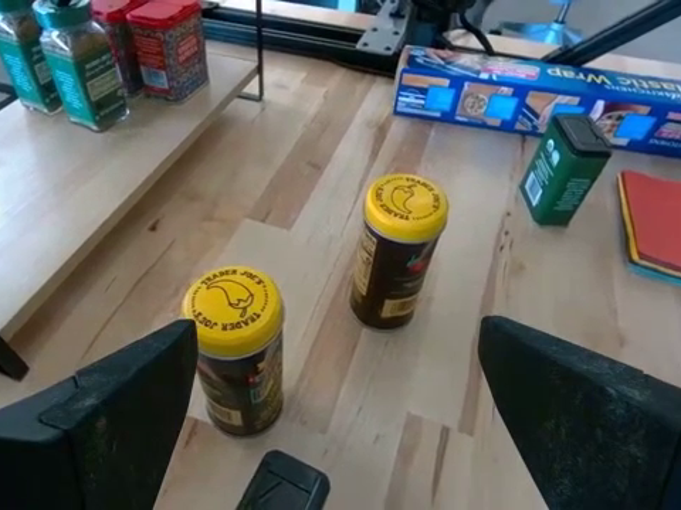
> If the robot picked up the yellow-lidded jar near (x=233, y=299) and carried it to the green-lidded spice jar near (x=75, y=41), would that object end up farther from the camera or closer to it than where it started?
farther
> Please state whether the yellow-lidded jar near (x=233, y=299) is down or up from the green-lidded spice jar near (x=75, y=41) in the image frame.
down
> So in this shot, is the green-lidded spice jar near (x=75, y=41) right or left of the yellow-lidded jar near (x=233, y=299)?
left
